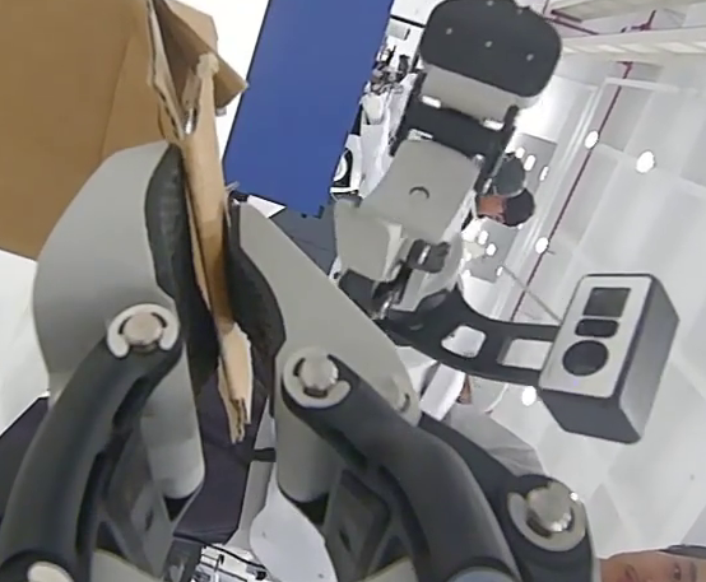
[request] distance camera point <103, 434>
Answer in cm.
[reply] 7.6 centimeters.
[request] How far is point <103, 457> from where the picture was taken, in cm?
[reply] 7.5 centimeters.
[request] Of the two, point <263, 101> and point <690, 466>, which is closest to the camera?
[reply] Point <263, 101>.
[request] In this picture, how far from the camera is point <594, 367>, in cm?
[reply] 25.7 centimeters.
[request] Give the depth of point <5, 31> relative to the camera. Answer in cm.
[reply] 14.0 centimeters.
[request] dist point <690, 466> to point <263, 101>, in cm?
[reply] 565.9 centimeters.
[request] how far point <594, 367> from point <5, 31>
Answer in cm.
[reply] 23.7 centimeters.
